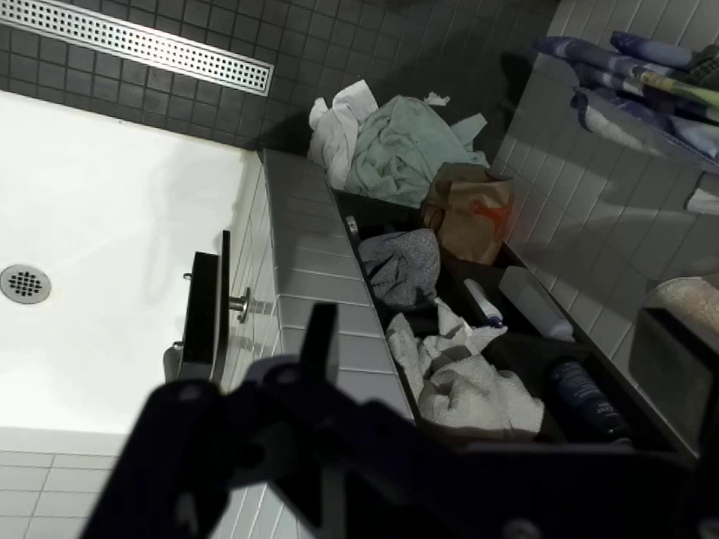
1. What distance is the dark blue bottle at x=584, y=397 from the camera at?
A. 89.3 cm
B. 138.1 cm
A
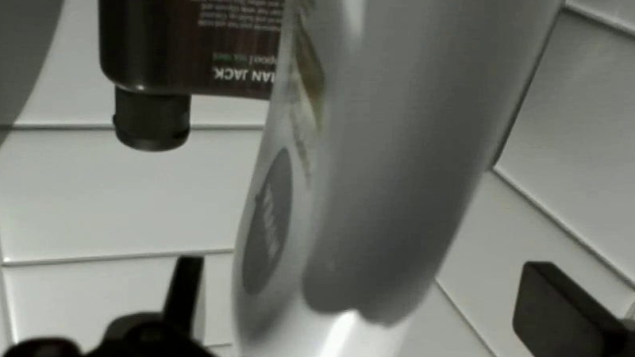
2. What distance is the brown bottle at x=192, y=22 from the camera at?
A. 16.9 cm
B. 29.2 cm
A
